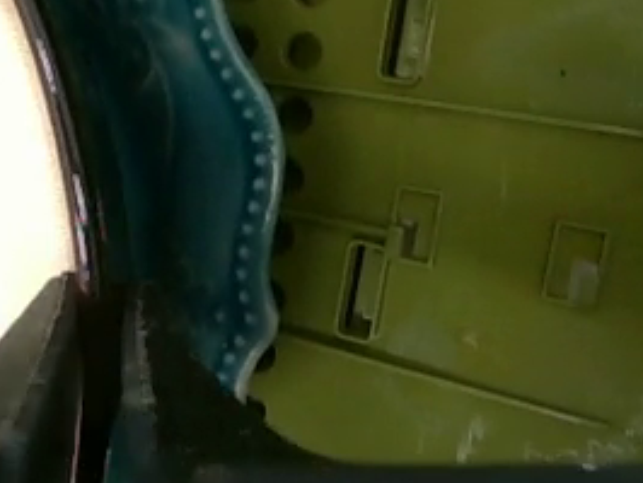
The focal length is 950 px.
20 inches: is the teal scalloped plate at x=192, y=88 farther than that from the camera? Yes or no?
no

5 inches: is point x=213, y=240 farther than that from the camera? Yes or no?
yes

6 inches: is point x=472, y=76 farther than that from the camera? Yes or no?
yes

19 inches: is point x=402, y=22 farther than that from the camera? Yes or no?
no

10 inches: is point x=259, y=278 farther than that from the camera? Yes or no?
no

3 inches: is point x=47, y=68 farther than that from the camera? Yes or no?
yes

